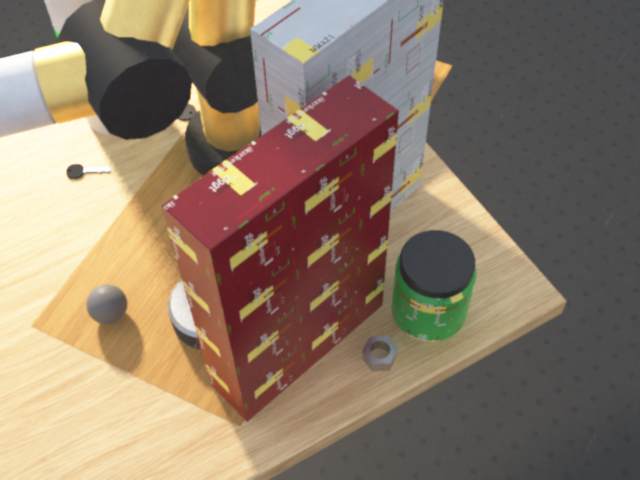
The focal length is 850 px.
Can you tell how far the box at pixel (288, 243) is from the camera? Give it in cm. Leave out the unit.
=> 67.3
Give the depth of point (87, 445) relative to the camera. Give it in cm. Leave out the unit.
=> 83.2
Which is the more distant of the key at pixel (81, 170) and the jar at pixel (433, 285)?
=> key
Determine the additional camera distance of point (397, 248) over point (428, 289). Give it in cm. Leave out the unit.
=> 14.9
Find the depth of the ball at pixel (106, 304). Give it in cm. Leave out the unit.
=> 87.9
is point (139, 125) closer than 59 centimetres to the camera
True or false?
=> false
